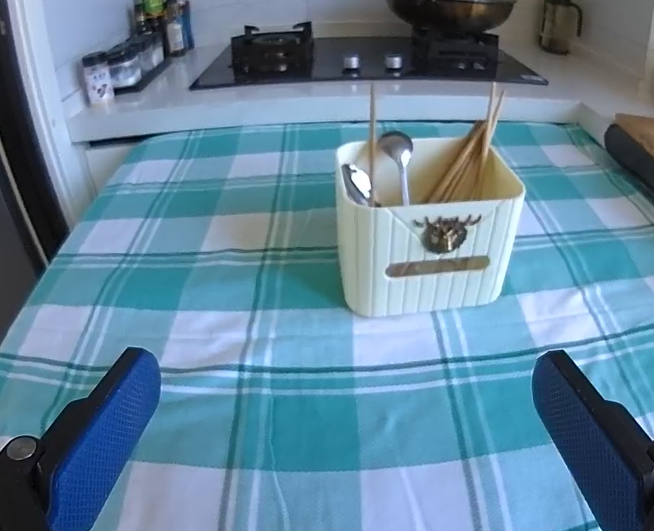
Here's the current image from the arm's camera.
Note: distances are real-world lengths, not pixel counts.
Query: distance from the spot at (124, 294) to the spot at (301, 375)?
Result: 22.4 cm
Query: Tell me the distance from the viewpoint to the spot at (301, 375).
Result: 37.5 cm
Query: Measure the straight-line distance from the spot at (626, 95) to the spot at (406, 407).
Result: 86.8 cm
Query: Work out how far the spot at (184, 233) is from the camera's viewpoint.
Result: 54.1 cm
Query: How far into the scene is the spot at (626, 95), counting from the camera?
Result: 76.7 cm
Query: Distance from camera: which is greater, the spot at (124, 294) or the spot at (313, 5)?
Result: the spot at (313, 5)
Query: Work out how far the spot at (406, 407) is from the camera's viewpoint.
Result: 34.5 cm
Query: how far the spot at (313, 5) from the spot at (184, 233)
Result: 92.6 cm
